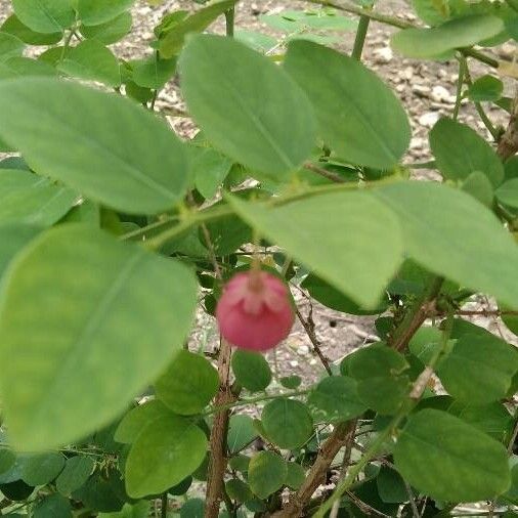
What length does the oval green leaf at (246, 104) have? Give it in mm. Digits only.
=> 26
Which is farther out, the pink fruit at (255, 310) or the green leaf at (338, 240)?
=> pink fruit
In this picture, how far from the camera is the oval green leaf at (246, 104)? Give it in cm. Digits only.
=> 20.6
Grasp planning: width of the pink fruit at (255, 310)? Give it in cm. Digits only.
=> 1.2
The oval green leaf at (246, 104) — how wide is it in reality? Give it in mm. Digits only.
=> 16
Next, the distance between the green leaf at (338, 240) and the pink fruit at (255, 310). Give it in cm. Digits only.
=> 3.6
